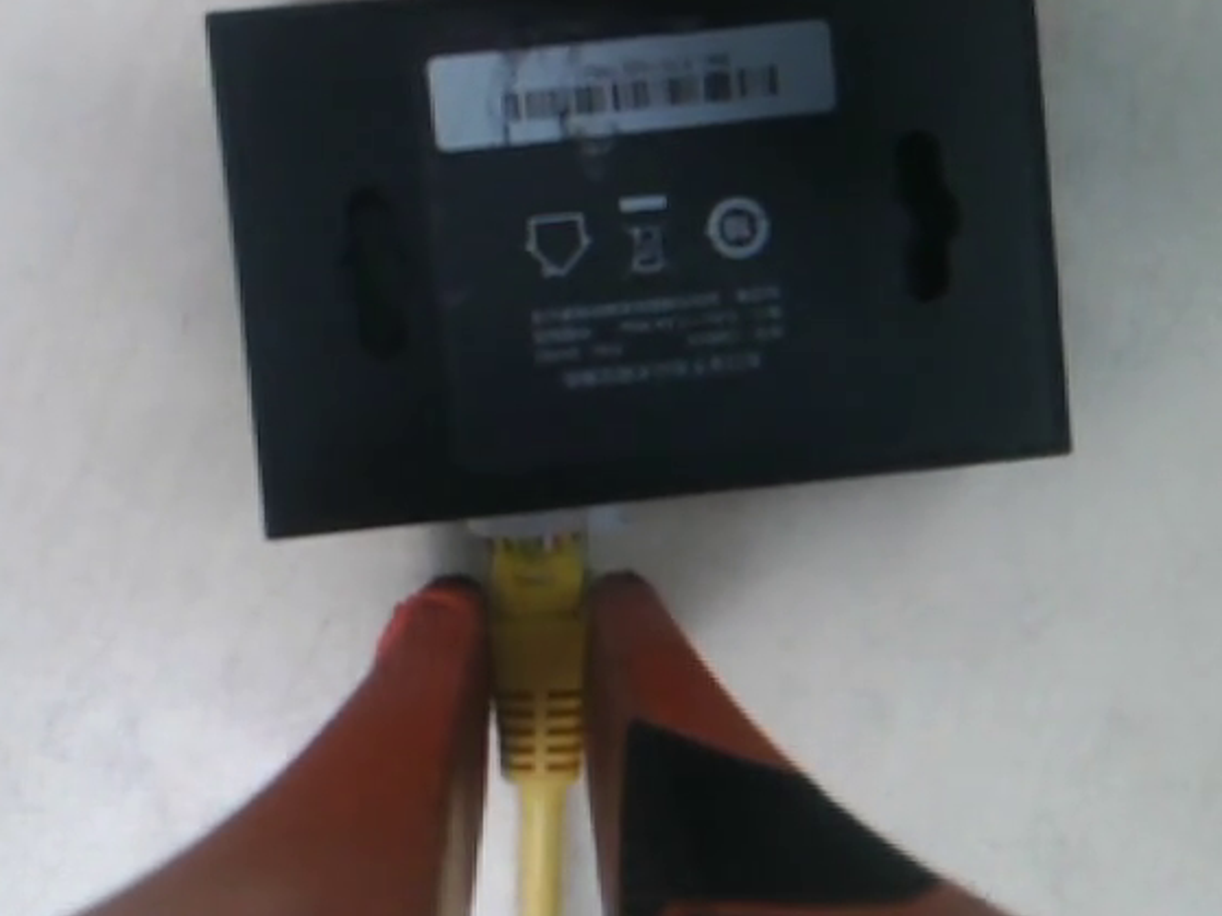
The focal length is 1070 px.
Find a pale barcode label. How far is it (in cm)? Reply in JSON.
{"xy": [630, 86], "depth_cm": 9.6}
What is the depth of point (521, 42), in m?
0.10
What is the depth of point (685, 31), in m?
0.10
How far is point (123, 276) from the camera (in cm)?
12.8
